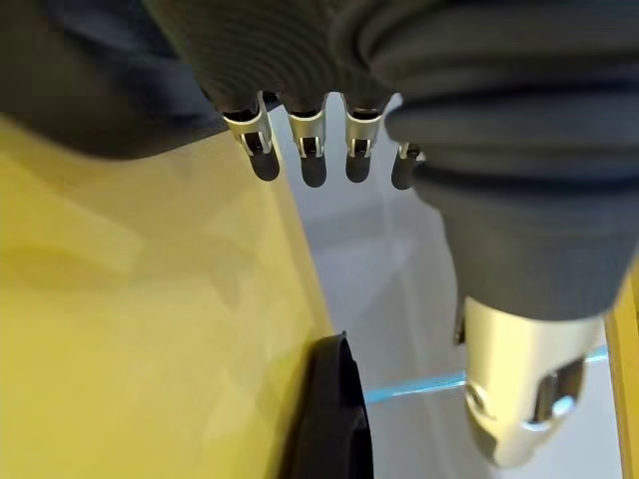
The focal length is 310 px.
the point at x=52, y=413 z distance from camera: 9.1 cm
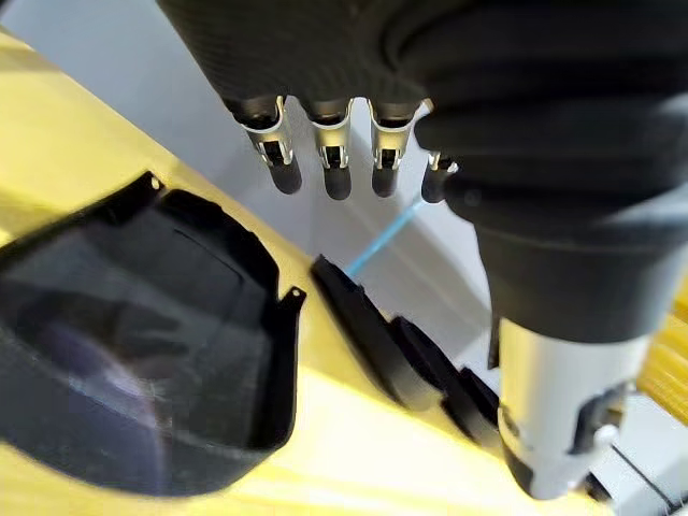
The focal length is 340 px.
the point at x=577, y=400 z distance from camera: 6.5 cm
